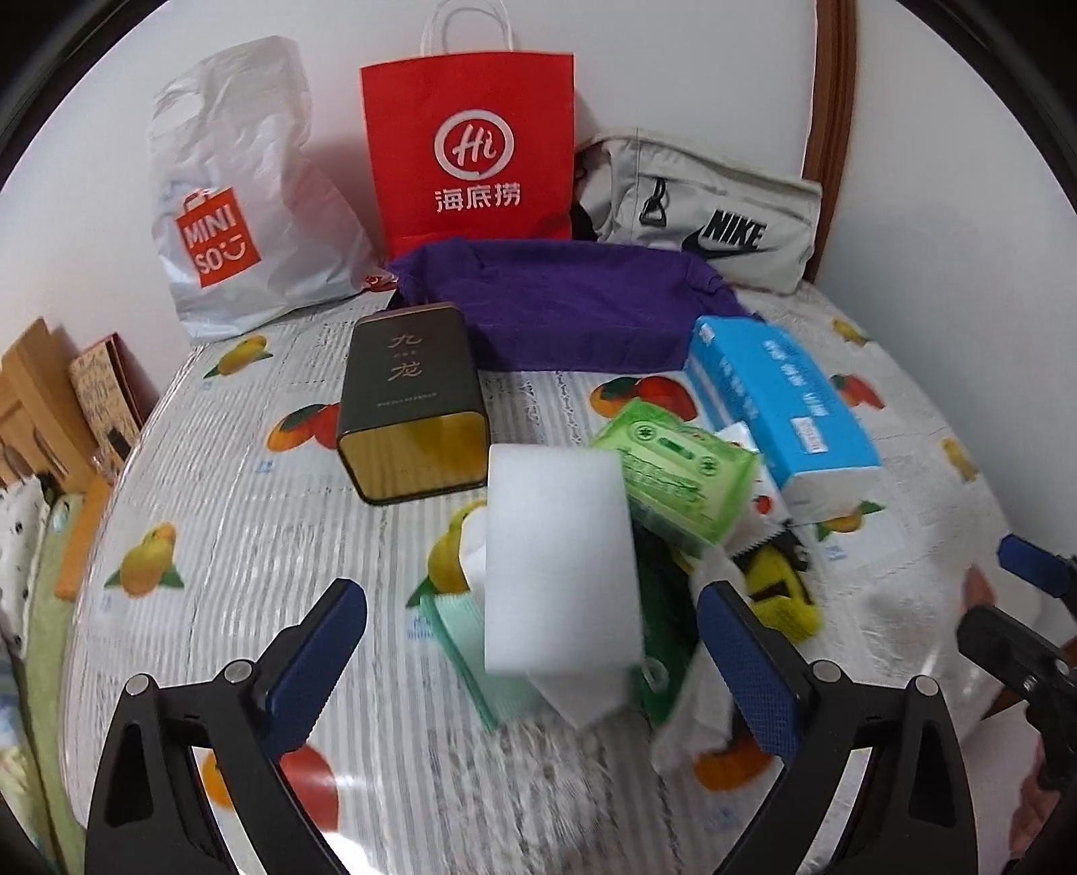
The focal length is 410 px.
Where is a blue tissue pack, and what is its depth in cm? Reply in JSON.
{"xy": [749, 371], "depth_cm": 23.7}
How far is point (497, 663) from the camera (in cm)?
11.6
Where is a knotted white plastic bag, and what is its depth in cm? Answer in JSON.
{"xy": [256, 238], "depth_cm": 28.7}
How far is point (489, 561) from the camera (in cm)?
12.8
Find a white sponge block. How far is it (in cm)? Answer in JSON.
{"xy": [563, 587], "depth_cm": 12.6}
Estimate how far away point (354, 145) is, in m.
0.379
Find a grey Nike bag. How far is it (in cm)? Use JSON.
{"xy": [648, 190], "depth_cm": 39.8}
